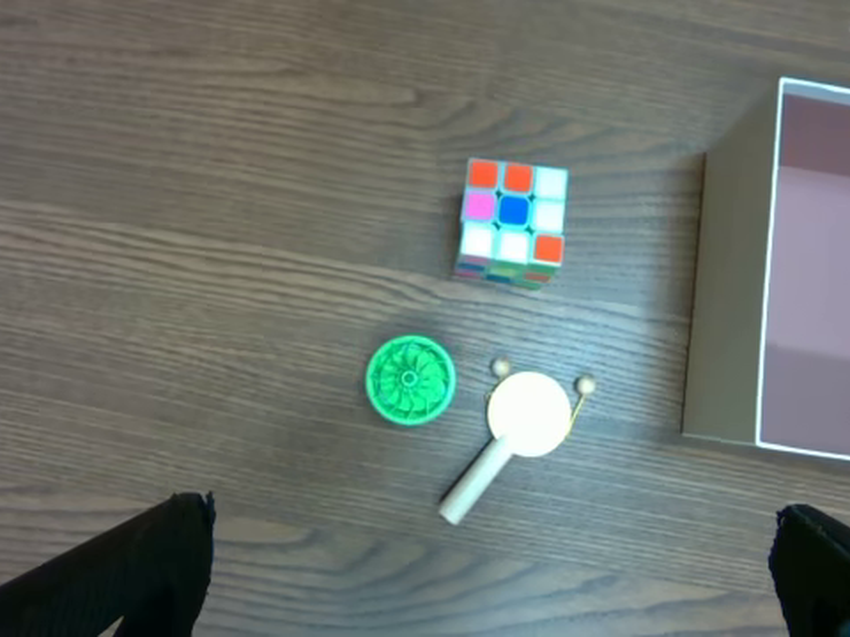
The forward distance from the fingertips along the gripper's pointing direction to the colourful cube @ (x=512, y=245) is 226 mm.
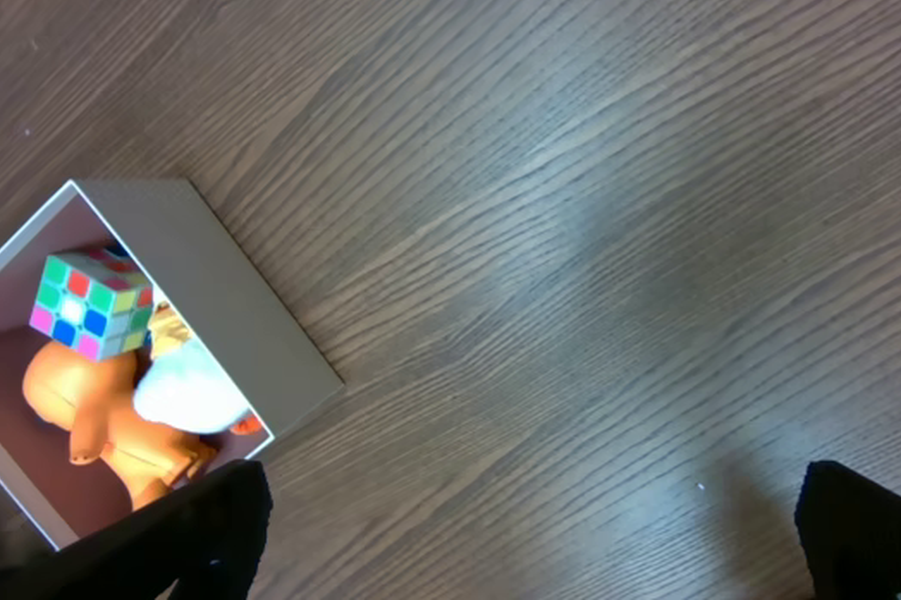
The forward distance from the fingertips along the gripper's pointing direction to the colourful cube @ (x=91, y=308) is 258 mm.
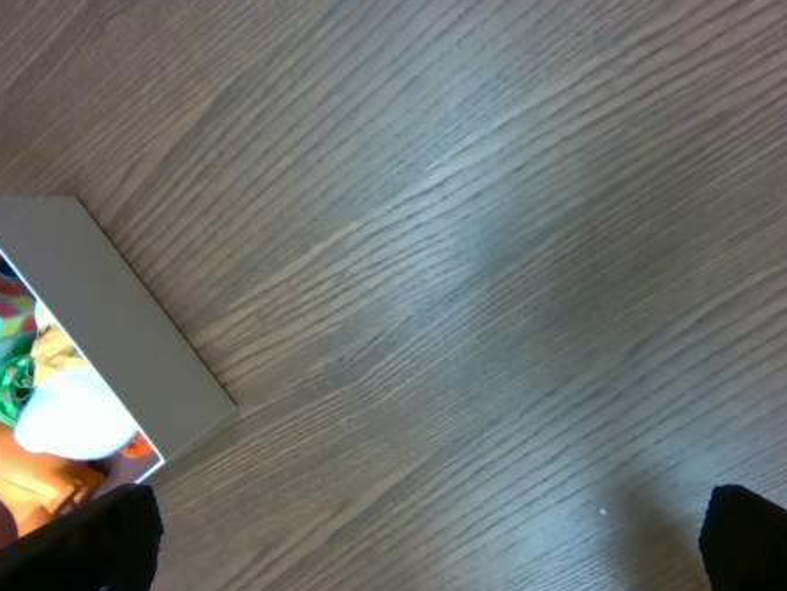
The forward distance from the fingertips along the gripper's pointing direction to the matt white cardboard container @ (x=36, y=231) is 265 mm.
